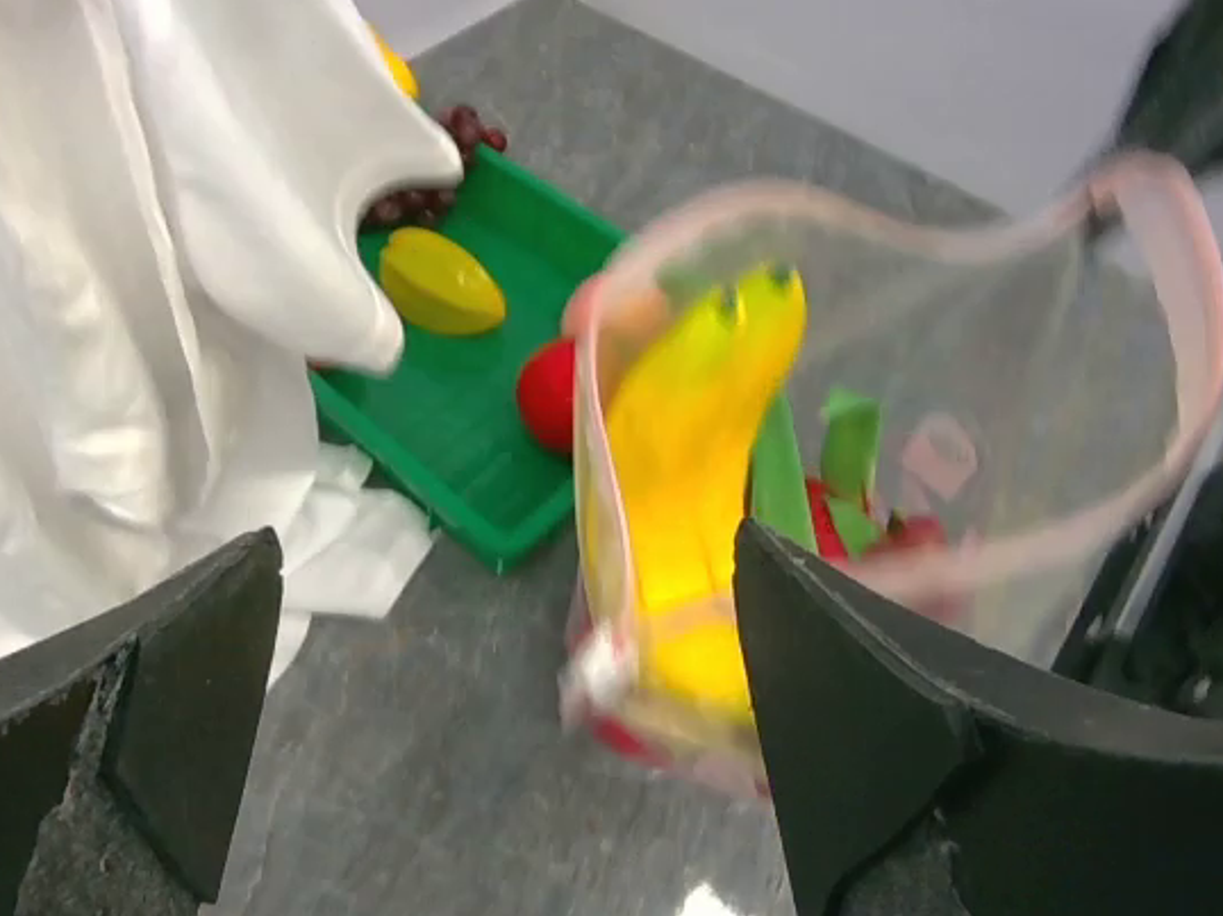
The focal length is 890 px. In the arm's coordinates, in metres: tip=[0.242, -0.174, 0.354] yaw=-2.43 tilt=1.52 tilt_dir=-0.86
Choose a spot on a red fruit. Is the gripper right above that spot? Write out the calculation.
Red fruit: at (544, 382)
Spot straight below the gripper: (495, 910)
Gap right in the picture: about 0.028 m
Gap up in the picture: about 0.274 m
Picture right, in the arm's axes = (cos(yaw), sin(yaw)) = (cos(-2.43), sin(-2.43)) = (-0.757, -0.653)
Picture up, in the arm's axes = (-sin(yaw), cos(yaw)) = (0.653, -0.757)
Move = gap right * picture right + gap up * picture up = 0.028 * (-0.757, -0.653) + 0.274 * (0.653, -0.757) = (0.158, -0.226) m
New position = tip + move = (0.242, -0.174) + (0.158, -0.226) = (0.400, -0.400) m
Distance to move = sqrt(0.158^2 + (-0.226)^2) = 0.276 m
Lined up (within 0.02 m)? 0.276 >= 0.02, so no
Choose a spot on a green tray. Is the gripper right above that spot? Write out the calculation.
Green tray: at (439, 423)
Spot straight below the gripper: (495, 910)
Gap right in the picture: about -0.038 m
Gap up in the picture: about 0.288 m
Picture right, in the arm's axes = (cos(yaw), sin(yaw)) = (cos(-2.43), sin(-2.43)) = (-0.757, -0.653)
Picture up, in the arm's axes = (-sin(yaw), cos(yaw)) = (0.653, -0.757)
Move = gap right * picture right + gap up * picture up = -0.038 * (-0.757, -0.653) + 0.288 * (0.653, -0.757) = (0.217, -0.193) m
New position = tip + move = (0.242, -0.174) + (0.217, -0.193) = (0.459, -0.367) m
Distance to move = sqrt(0.217^2 + (-0.193)^2) = 0.290 m
Lined up (within 0.02 m)? 0.290 >= 0.02, so no
